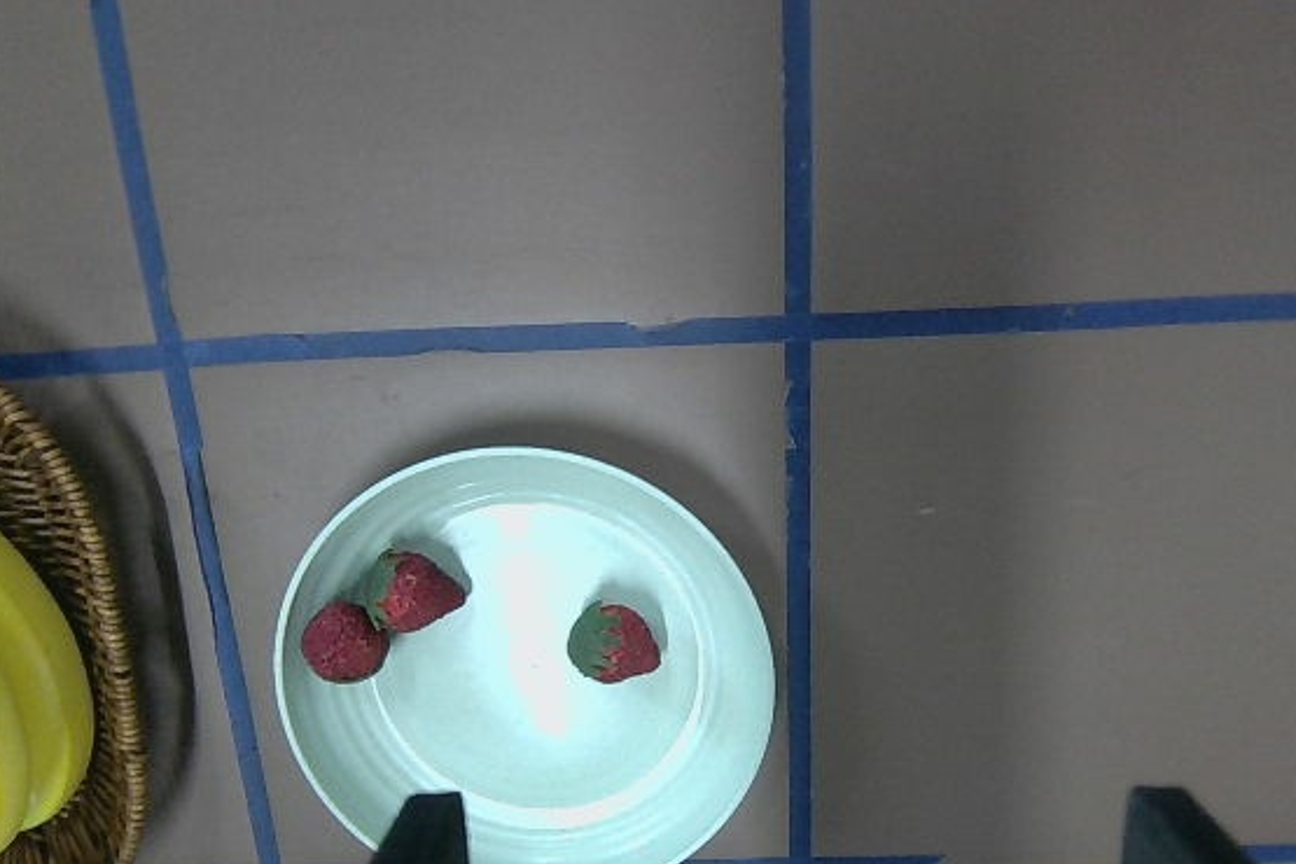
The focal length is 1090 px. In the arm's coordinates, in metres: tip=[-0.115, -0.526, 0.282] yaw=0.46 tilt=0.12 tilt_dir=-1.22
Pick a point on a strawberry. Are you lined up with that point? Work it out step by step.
Strawberry: pixel (610, 643)
Going straight down, the gripper lands at: (768, 423)
Error right in the picture ≈ -0.061 m
Error up in the picture ≈ -0.077 m
Picture right, in the arm's axes = (cos(yaw), sin(yaw)) = (cos(0.46), sin(0.46)) = (0.896, 0.444)
Picture up, in the arm's axes = (-sin(yaw), cos(yaw)) = (-0.444, 0.896)
Move = error right × picture right + error up × picture up = -0.061 × (0.896, 0.444) + (-0.077) × (-0.444, 0.896) = (-0.020, -0.096) m
Goal = tip + move = (-0.115, -0.526) + (-0.020, -0.096) = (-0.135, -0.622) m
Length of the move = √((-0.020)² + (-0.096)²) = 0.098 m
Lined up (within 0.02 m)? 0.098 ≥ 0.02, so no
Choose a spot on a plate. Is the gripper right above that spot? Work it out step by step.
Plate: pixel (594, 783)
Going straight down, the gripper lands at: (768, 423)
Error right in the picture ≈ -0.075 m
Error up in the picture ≈ -0.154 m
Picture right, in the arm's axes = (cos(yaw), sin(yaw)) = (cos(0.46), sin(0.46)) = (0.896, 0.444)
Picture up, in the arm's axes = (-sin(yaw), cos(yaw)) = (-0.444, 0.896)
Move = error right × picture right + error up × picture up = -0.075 × (0.896, 0.444) + (-0.154) × (-0.444, 0.896) = (0.001, -0.171) m
Goal = tip + move = (-0.115, -0.526) + (0.001, -0.171) = (-0.114, -0.697) m
Length of the move = √(0.001² + (-0.171)²) = 0.171 m
Lined up (within 0.02 m)? 0.171 ≥ 0.02, so no
